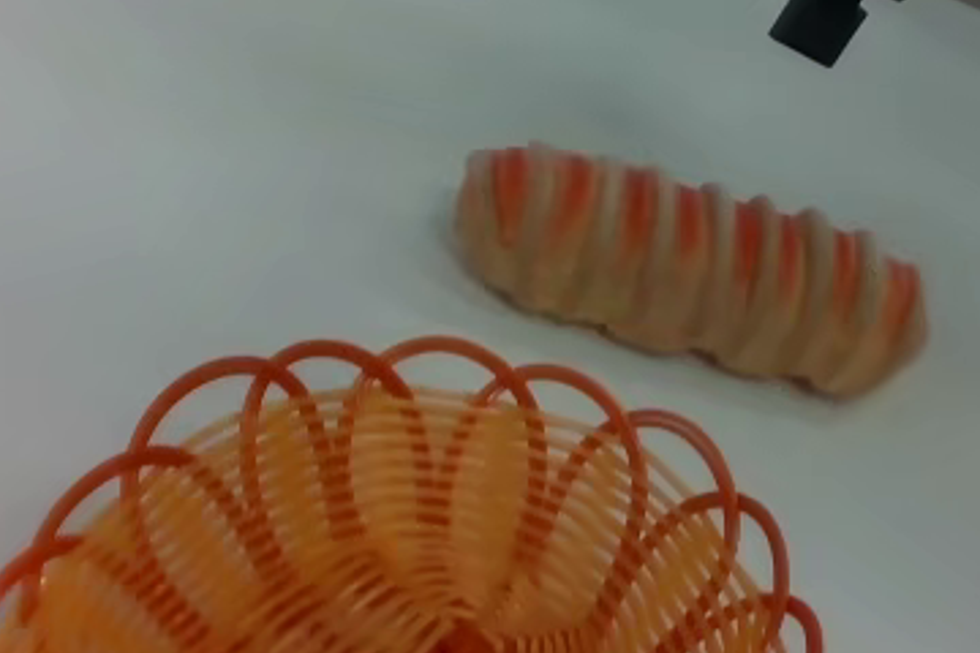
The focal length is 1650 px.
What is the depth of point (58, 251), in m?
0.428
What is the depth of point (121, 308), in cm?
41.5
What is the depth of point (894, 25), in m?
0.755
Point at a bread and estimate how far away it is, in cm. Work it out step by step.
Location: (695, 268)
Edge pixels: (455, 209), (926, 333)
Apparent size = √((926 − 455)² + (333 − 209)²) = 487 px
Physical size ≈ 13.7 cm
Depth = focal length × physical size ÷ apparent size = 1650 × 13.7 ÷ 487 = 46.4 cm
